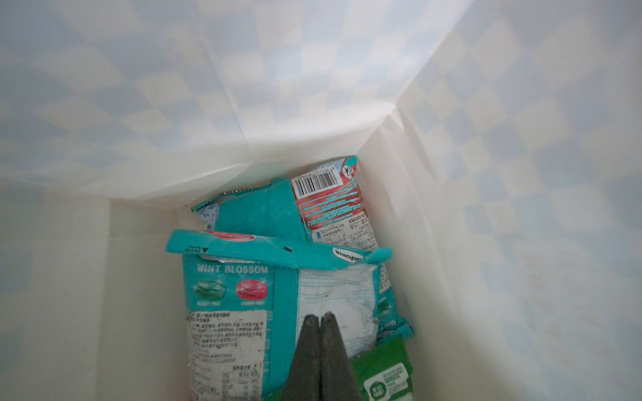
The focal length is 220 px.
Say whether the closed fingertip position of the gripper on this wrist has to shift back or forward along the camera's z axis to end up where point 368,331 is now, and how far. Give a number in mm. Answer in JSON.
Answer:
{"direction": "forward", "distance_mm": 49}

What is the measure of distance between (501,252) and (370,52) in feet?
0.268

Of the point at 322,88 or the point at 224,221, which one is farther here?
the point at 224,221

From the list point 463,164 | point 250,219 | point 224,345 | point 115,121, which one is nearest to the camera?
point 115,121

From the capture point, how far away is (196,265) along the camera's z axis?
12.4 centimetres

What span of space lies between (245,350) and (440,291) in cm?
11.3

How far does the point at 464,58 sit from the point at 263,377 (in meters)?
0.165

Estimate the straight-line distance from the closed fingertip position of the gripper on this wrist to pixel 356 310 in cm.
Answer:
5.7

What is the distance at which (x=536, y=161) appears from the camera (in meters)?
0.063

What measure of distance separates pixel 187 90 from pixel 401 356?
0.565 feet

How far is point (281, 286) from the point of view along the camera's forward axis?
131 mm

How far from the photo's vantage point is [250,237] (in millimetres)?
130

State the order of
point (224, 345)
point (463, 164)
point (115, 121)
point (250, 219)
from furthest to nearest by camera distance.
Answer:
point (250, 219), point (224, 345), point (463, 164), point (115, 121)

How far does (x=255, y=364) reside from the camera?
127 mm

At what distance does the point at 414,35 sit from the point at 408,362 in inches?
6.50

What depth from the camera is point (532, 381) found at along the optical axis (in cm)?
8.8

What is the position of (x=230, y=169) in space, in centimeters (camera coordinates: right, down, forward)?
(-4.8, -1.6, 12.2)

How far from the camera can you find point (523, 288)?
8.0 centimetres

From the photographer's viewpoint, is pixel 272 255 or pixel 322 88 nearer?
pixel 322 88

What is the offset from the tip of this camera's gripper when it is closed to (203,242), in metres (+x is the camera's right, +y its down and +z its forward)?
(-0.061, -0.030, 0.028)

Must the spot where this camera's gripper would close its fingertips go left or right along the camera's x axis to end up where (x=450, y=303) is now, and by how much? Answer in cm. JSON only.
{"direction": "right", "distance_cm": 7.1}

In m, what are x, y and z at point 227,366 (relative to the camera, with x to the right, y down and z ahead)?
(-0.050, 0.086, 0.124)

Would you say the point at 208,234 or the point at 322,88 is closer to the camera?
the point at 322,88

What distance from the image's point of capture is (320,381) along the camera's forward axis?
6.4 cm

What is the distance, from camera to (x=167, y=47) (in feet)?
0.164

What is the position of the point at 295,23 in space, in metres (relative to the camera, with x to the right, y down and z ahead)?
(-0.006, -0.039, 0.053)

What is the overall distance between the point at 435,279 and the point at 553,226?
0.069 meters
